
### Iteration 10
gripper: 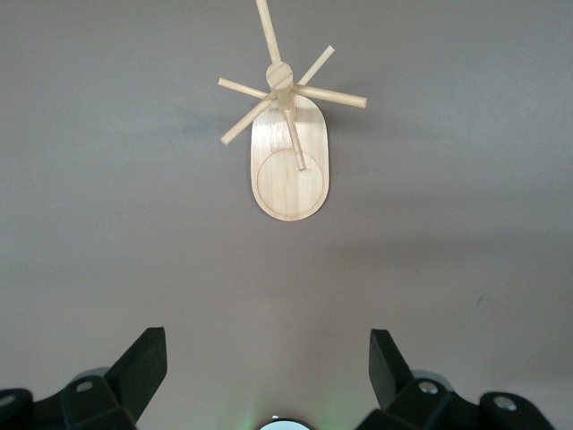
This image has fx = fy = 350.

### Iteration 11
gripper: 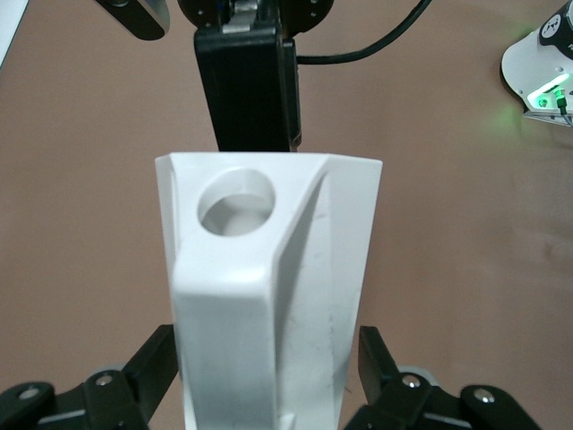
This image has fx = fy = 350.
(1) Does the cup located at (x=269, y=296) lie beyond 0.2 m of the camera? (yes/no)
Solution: No
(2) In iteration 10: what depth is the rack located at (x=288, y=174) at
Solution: 0.616 m
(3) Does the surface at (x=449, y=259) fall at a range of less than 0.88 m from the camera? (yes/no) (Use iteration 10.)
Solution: Yes

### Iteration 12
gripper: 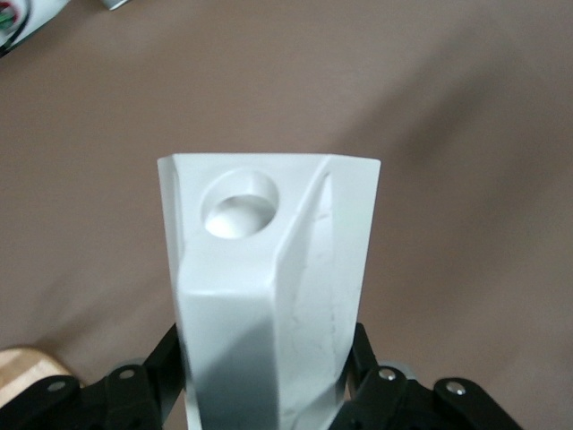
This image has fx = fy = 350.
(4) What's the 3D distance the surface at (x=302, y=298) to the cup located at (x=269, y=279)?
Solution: 0.032 m
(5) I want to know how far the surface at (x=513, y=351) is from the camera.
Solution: 0.575 m
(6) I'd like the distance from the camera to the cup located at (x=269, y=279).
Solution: 0.091 m
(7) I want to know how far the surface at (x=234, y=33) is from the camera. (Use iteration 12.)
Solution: 0.515 m
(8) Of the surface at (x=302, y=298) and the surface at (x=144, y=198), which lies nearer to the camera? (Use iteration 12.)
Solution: The surface at (x=302, y=298)
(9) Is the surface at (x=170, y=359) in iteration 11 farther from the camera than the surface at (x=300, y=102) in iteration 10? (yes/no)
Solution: No
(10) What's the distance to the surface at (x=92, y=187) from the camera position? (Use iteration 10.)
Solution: 0.636 m
